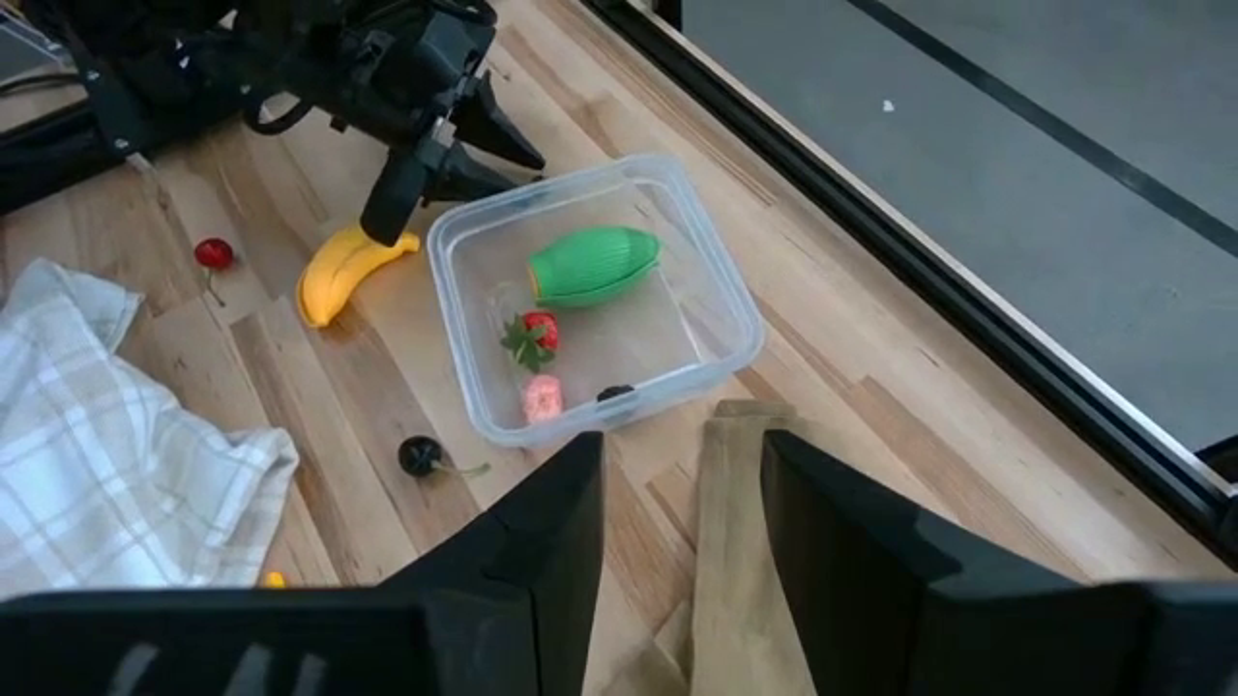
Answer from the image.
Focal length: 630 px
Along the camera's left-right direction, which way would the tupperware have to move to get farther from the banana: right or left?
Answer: right
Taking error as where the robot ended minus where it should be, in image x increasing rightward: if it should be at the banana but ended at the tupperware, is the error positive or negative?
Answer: positive
